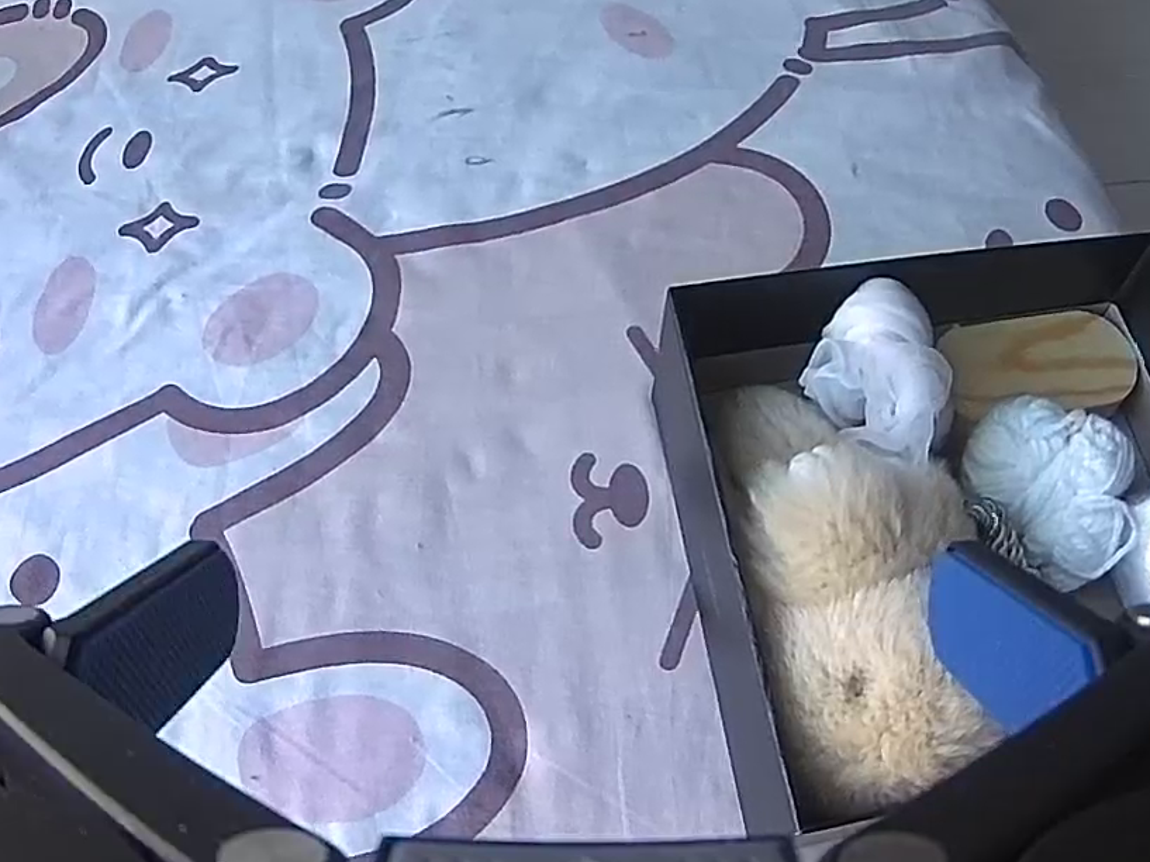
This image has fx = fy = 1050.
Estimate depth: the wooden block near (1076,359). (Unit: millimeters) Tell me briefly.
Roughly 378 mm from the viewpoint.
